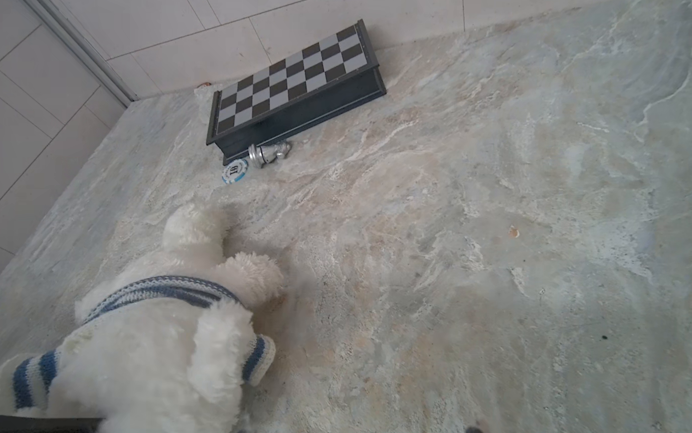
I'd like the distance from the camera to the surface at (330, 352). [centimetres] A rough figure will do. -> Estimated at 28 cm.
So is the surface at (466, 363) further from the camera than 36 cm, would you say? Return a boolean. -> False
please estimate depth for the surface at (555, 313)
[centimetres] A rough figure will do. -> Close to 24 cm.
